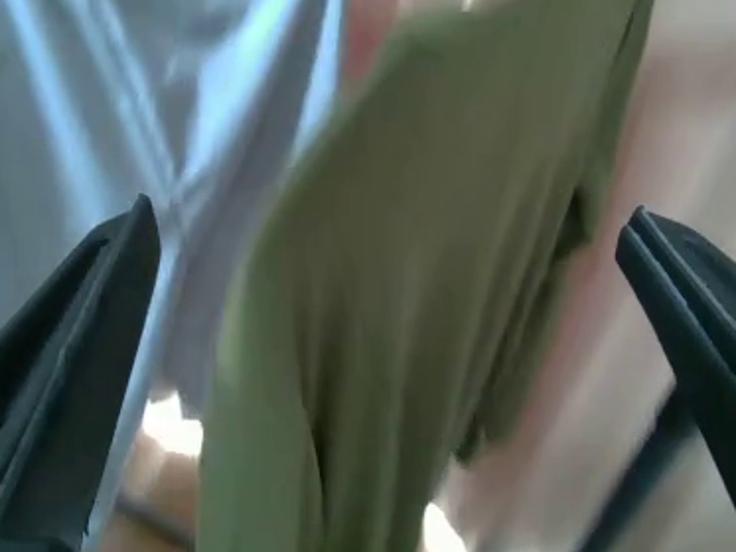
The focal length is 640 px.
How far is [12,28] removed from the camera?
16.11 inches

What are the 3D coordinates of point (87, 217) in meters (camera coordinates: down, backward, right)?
(-0.048, -0.518, -0.230)

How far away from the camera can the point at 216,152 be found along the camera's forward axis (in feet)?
1.71

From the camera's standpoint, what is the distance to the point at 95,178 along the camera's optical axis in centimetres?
50.4

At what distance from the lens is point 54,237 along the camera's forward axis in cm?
52.1

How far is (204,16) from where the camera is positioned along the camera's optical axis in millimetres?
453

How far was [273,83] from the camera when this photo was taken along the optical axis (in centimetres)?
49.9

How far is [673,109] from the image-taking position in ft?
1.90

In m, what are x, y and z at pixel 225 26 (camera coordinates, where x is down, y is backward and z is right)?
(-0.184, -0.464, -0.105)

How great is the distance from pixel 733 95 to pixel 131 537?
3.129 feet

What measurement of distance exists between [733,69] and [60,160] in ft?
1.81

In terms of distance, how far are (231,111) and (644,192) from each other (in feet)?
1.34

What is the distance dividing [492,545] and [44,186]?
3.047ft

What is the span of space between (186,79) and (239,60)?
0.04m

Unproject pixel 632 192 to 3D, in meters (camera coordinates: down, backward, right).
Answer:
(-0.085, -0.650, 0.265)

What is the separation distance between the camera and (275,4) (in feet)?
1.52

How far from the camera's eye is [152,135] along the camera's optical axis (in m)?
0.50
